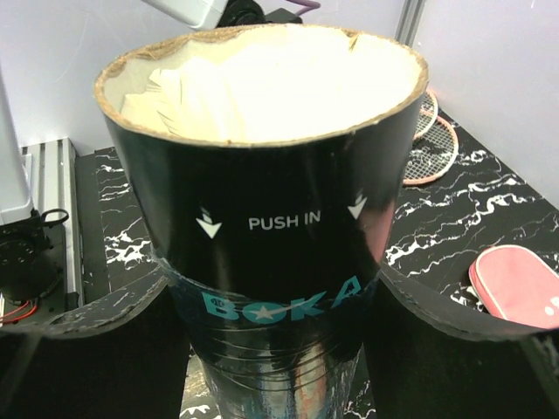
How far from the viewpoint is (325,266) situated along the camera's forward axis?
0.221ft

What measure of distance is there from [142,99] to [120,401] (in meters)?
0.067

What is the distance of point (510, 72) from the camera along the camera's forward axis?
572 millimetres

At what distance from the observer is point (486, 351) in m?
0.052

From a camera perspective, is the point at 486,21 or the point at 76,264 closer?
the point at 76,264

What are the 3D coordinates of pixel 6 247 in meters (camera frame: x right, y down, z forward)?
(-0.292, 0.036, 0.357)

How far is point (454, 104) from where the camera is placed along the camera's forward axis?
0.703 meters

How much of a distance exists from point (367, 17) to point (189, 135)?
2.421 ft

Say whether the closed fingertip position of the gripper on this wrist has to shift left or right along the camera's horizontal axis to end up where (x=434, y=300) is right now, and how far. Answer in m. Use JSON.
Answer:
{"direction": "right", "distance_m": 0.041}

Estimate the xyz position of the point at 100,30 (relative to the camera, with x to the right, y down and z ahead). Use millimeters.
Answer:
(-288, -290, 534)

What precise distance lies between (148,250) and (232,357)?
449 mm

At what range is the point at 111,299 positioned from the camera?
0.089m

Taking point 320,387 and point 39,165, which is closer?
point 320,387

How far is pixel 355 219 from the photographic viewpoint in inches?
2.47

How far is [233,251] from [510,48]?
2.264 feet

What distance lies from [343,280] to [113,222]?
1.738 ft

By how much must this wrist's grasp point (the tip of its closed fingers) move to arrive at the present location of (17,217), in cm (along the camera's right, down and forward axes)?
(-27.5, -1.5, 20.3)

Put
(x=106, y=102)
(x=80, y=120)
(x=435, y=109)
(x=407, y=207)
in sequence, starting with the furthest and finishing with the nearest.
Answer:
(x=435, y=109), (x=80, y=120), (x=407, y=207), (x=106, y=102)

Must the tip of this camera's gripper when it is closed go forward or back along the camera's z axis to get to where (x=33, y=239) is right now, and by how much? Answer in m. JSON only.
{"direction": "forward", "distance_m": 0.228}

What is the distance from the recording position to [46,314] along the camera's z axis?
0.422m

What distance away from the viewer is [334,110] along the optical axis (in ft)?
0.315

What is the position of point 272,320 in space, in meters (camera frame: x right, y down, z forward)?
(-0.002, 0.023, 0.074)

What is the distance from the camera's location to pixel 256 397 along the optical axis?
0.330ft

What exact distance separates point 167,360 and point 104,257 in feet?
1.484

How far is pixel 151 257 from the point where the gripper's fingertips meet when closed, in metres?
0.390

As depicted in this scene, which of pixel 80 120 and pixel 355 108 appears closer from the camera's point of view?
pixel 355 108

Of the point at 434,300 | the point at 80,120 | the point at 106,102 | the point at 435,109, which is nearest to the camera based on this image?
the point at 106,102
